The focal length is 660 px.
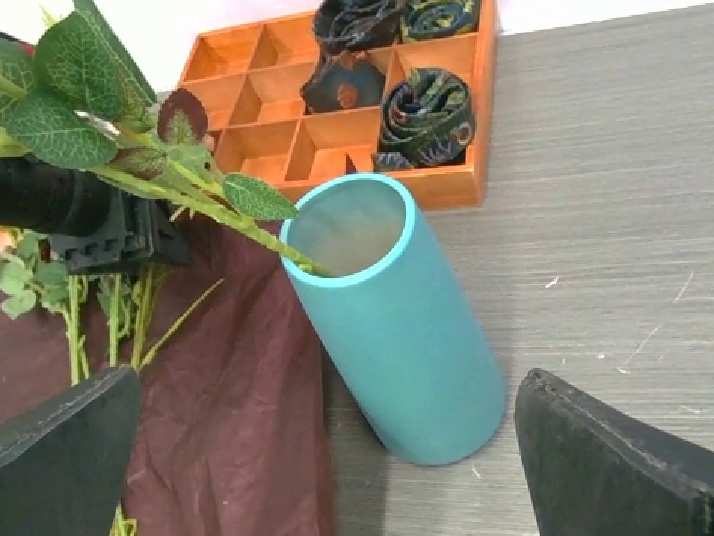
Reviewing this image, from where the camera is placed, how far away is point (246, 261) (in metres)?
0.60

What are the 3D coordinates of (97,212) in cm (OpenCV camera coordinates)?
(-19.4, -4.2, 48.3)

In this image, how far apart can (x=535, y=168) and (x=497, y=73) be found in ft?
0.45

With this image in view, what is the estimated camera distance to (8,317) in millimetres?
672

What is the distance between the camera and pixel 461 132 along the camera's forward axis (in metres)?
0.54

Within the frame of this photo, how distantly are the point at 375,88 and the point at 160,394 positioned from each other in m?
0.34

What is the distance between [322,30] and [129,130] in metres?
0.50

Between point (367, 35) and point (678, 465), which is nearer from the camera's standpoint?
point (678, 465)

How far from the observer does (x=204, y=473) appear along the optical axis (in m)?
0.48

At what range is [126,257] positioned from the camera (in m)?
0.50

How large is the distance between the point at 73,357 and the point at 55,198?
205 millimetres

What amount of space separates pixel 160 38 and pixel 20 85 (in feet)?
2.17

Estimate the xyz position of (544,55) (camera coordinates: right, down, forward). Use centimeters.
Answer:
(18.3, -20.8, 65.9)

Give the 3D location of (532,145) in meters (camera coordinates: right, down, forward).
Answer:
(0.156, -0.109, 0.597)

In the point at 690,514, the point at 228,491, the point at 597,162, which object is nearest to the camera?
the point at 690,514

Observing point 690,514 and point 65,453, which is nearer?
point 690,514

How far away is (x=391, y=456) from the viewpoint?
46.9cm

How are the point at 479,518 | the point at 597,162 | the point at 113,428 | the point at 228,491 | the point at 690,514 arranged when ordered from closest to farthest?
the point at 690,514, the point at 113,428, the point at 479,518, the point at 228,491, the point at 597,162

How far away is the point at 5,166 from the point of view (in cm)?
40.2

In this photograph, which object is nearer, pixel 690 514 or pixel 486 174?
pixel 690 514

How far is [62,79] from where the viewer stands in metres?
0.19

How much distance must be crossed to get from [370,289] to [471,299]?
0.24 metres

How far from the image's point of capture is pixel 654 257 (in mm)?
499
